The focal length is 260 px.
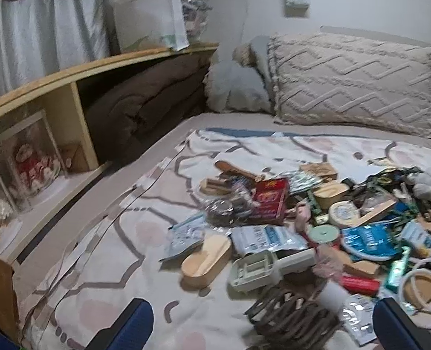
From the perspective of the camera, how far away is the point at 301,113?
901 mm

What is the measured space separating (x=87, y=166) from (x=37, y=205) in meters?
0.173

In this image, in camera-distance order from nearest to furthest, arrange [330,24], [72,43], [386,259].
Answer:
[386,259], [72,43], [330,24]

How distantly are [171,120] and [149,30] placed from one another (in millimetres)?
401

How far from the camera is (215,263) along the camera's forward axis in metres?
0.317

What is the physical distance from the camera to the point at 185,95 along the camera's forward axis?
3.108 feet

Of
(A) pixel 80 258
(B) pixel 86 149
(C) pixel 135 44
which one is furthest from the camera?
(C) pixel 135 44

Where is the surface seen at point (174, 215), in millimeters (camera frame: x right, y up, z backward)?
(-71, -69, -448)

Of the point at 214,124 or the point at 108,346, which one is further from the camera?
the point at 214,124

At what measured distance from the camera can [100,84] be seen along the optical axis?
0.822 metres

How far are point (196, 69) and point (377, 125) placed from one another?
2.371 ft

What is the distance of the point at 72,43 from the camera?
2.714ft

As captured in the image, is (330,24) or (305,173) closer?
(305,173)

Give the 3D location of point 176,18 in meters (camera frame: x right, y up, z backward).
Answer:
(-0.175, 0.620, -0.894)

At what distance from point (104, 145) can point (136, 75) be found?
0.298 metres

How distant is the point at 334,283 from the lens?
0.242 metres

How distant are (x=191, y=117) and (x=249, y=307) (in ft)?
3.002

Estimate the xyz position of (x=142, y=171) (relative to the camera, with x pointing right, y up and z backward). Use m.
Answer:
(-0.187, 0.014, -0.658)

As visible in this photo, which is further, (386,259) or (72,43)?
(72,43)

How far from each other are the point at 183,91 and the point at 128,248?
687 mm

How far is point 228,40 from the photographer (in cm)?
135.9

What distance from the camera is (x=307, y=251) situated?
27.9cm

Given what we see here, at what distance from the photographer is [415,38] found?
3.167ft
